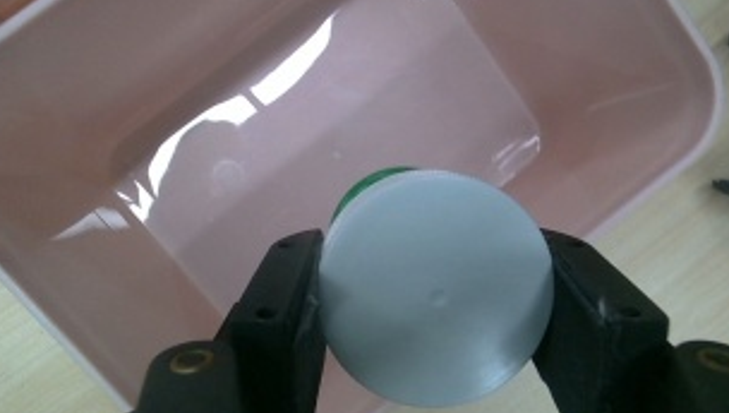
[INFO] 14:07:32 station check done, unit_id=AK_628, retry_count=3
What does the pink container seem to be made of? Smooth, shiny plastic.
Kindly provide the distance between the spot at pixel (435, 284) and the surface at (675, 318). Roughly 11.7 inches
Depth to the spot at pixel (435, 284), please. Roughly 3.4 inches
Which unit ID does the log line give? The log line gives the unit ID as AK_628.
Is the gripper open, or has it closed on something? The gripper is closed around a round object with a pale top.
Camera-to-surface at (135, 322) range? Roughly 7.9 inches
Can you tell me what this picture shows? A black two-fingered gripper holds an object with a round, pale grey top and a bit of green behind it, above an empty-looking pink bin on a light wood-look surface.
